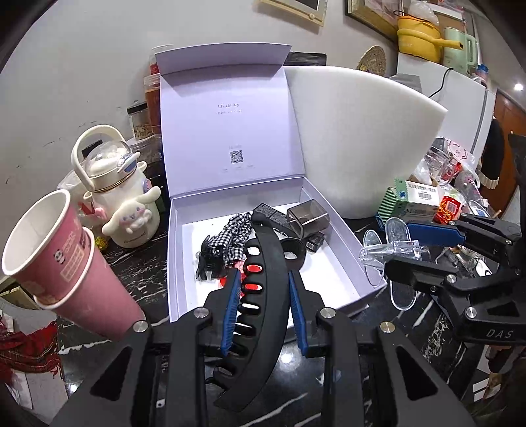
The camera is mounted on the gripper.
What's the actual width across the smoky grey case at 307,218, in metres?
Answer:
Around 0.05 m
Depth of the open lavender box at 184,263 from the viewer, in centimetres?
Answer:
Around 27 cm
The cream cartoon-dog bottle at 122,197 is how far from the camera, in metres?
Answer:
Around 0.22 m
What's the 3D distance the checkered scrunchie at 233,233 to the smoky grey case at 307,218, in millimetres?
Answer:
Around 100 mm
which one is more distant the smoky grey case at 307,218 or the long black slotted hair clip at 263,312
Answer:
The smoky grey case
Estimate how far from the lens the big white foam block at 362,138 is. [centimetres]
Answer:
Around 25 cm
